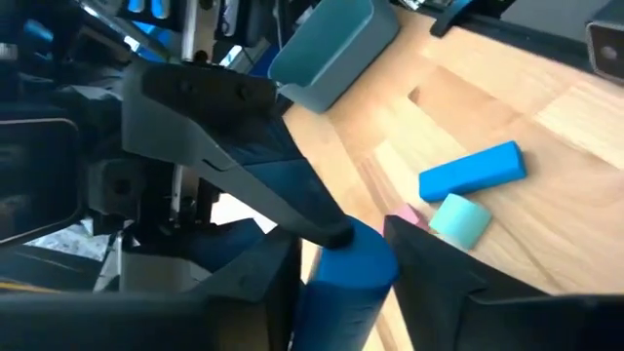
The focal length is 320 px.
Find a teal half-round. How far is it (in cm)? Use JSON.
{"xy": [458, 216], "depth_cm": 22.2}
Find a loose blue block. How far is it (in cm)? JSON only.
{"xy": [472, 171], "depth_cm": 23.6}
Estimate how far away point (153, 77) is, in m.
0.098
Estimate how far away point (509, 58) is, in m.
0.280
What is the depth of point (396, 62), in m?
0.415
